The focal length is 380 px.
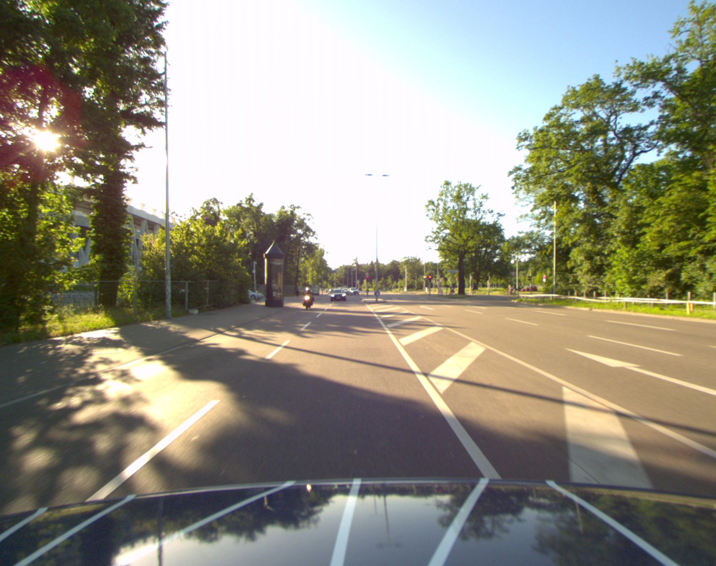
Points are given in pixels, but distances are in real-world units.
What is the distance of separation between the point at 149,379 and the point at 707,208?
1274 inches

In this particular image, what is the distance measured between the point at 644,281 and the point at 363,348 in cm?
2509

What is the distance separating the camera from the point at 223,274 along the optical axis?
3015 cm

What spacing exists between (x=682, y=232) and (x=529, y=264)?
22.7m

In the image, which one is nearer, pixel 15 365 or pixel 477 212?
pixel 15 365

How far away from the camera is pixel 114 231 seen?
21.3m

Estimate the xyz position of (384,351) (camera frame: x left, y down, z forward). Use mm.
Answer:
(-679, 1760, 9567)

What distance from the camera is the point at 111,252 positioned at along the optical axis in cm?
2122

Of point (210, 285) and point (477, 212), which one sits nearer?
point (210, 285)

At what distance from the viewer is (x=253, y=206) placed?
71009 mm

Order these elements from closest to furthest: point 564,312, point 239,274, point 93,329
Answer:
point 93,329 < point 564,312 < point 239,274

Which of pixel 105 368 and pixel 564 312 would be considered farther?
pixel 564 312

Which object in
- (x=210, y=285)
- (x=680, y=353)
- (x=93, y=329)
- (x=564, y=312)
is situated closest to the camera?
(x=680, y=353)

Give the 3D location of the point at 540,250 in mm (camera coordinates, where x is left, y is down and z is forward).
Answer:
(-21173, -3754, 43797)

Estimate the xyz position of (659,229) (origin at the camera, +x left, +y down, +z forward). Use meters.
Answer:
(-19.63, -3.50, 24.63)

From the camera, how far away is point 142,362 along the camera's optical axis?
9.16 m

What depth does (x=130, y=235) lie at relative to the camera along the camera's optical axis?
2200 cm

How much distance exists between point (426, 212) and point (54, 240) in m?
52.6

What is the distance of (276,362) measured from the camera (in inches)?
338

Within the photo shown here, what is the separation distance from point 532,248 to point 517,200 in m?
6.34

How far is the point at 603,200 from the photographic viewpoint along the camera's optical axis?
35.6m

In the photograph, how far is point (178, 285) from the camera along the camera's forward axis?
24.4m

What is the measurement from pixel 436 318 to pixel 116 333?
13434mm
